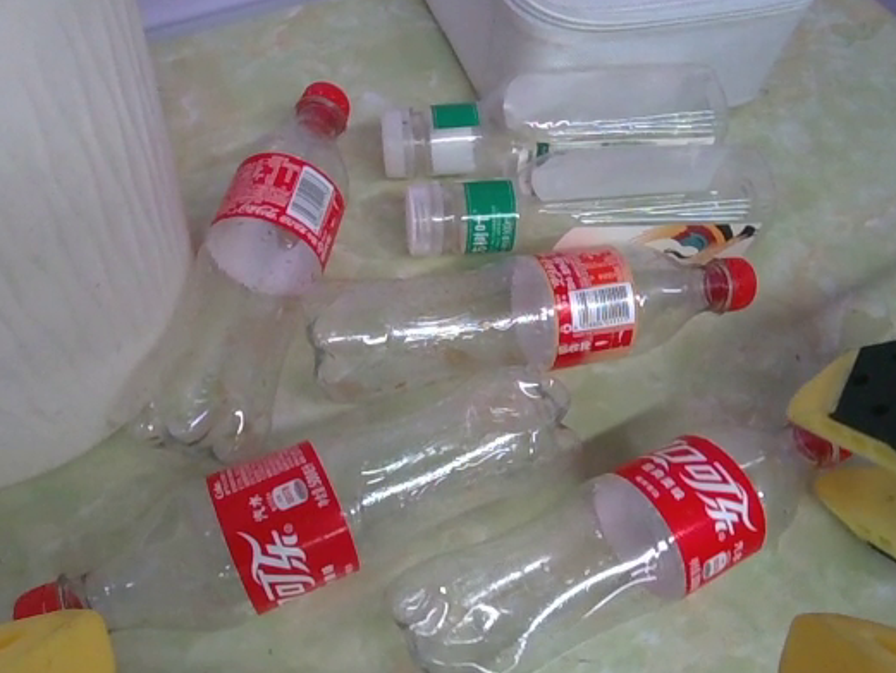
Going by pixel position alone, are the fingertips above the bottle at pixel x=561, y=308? No.
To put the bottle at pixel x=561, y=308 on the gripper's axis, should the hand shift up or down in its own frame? Down.
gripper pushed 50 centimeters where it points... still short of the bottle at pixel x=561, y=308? No.
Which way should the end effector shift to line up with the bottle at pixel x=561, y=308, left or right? Right.
